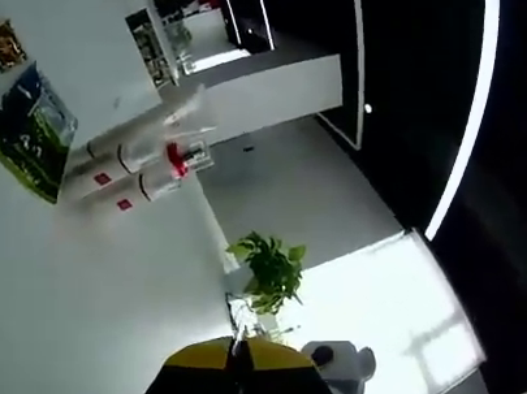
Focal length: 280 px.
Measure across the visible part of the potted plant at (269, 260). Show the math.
Actual size ≈ 30.5 cm
Edges: (261, 236), (284, 300)
Size in the image = √((284 - 261)² + (300 - 236)²) = 68 px
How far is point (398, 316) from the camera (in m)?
2.123
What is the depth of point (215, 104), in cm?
271.3
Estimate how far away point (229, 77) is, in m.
2.596
